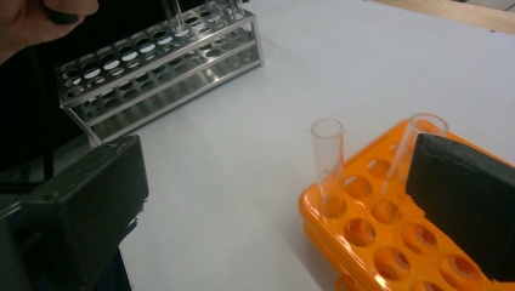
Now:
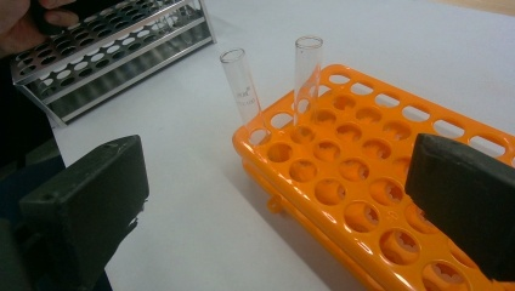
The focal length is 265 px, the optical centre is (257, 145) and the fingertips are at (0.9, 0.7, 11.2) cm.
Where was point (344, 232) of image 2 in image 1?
out of view
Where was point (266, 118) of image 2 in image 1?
[340, 181]
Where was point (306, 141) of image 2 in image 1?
[392, 221]
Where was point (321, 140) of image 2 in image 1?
[408, 221]
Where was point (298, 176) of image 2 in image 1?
[383, 266]
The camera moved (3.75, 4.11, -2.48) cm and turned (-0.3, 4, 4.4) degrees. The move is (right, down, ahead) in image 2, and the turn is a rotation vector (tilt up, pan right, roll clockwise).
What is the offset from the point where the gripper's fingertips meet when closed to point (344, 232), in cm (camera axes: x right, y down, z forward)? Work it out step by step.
In image 1: out of view, so can't triangulate
Depth by eye ≈ 14.2 cm
Right of the camera = (x - centre x) * depth / focal length = (344 - 257) * 14.2 / 265 = 4.7 cm
Down from the camera = (y - centre y) * depth / focal length = (232 - 145) * 14.2 / 265 = 4.7 cm
From the fingertips = (right, down, depth) - fingertips = (4.7, 4.7, 14.2) - (0.9, 0.7, 11.2) = (3.8, 4.0, 3.0) cm
Between the fingers? no
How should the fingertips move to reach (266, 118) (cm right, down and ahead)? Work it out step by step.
In image 1: (340, 181)
Lens distortion: small
Without the rotation = (340, 181) rotated by (0.3, -4, -4.4) degrees = (322, 173)
Shift in x = 322 - 266 = 56 px
Pixels from centre = 322 - 257 = 65 px
Depth = (focal length * move right - pixels from centre * move ahead) / shift = (265 * 3.75 - 65 * (-2.48)) / 56 = (993.75 - (-161.2)) / 56 = 1154.95 / 56 = 20.6 cm
Right of the camera = (x - centre x) * depth / focal length = (266 - 257) * 20.6 / 265 = 0.7 cm
Down from the camera = (y - centre y) * depth / focal length = (118 - 145) * 20.6 / 265 = -2.1 cm
From the fingertips = (right, down, depth) - fingertips = (0.7, -2.1, 20.6) - (0.9, 0.7, 11.2) = (-0.2, -2.8, 9.4) cm
Between the fingers? no
